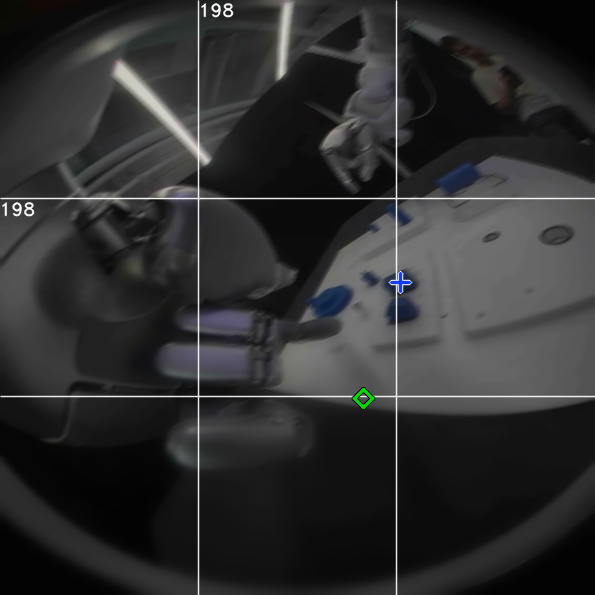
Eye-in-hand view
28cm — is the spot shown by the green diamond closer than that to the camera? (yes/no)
yes
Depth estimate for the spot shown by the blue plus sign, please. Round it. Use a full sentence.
The spot shown by the blue plus sign lies at roughly 15cm from the camera.
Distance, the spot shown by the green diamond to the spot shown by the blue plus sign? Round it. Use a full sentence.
A string stretched from the spot shown by the green diamond to the spot shown by the blue plus sign would measure 11cm.
